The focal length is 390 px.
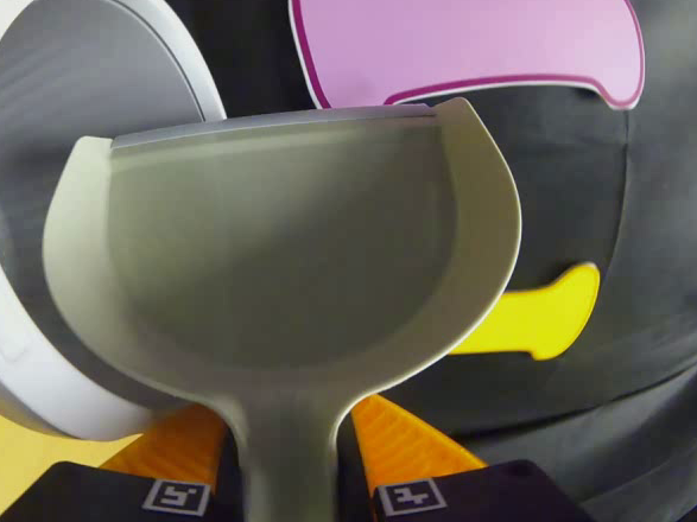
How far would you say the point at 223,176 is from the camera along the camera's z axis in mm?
176

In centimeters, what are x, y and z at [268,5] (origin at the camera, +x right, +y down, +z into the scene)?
(-5.6, -23.0, 23.3)

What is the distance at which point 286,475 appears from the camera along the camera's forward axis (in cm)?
9.7

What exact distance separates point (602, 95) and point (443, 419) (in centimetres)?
56.6

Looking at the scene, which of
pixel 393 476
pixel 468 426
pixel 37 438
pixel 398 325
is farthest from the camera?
pixel 468 426

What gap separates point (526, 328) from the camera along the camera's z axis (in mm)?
425

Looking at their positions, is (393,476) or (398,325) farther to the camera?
(398,325)

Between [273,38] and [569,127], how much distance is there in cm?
27.2

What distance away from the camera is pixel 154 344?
5.77 inches

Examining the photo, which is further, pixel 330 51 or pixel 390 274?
pixel 330 51

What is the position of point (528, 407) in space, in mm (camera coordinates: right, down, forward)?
(323, 296, 567)

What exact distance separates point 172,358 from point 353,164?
13.1cm

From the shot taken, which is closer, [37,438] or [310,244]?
[310,244]

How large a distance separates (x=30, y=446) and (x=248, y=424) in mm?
318

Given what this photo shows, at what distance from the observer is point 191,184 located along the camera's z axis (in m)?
0.17

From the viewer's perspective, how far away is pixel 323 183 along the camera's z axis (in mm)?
178

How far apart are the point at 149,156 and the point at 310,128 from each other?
88 mm

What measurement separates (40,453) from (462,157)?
449 millimetres

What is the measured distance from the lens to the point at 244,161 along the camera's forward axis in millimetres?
177

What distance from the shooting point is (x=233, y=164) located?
177mm

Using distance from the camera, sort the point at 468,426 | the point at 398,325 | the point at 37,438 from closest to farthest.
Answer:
1. the point at 398,325
2. the point at 37,438
3. the point at 468,426

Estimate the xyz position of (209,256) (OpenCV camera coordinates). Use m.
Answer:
(-0.065, -0.001, 0.170)

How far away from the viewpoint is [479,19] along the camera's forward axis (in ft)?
0.76
